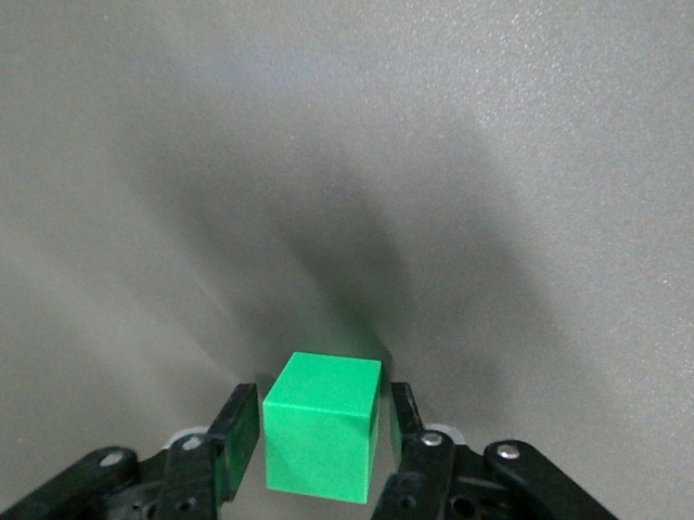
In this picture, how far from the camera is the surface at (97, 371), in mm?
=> 184 mm.
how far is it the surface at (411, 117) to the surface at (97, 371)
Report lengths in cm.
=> It comes to 17.0 cm.
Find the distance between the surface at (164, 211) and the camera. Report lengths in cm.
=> Estimated at 16.0 cm.
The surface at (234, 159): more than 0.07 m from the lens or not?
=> Yes
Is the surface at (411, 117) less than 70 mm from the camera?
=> No
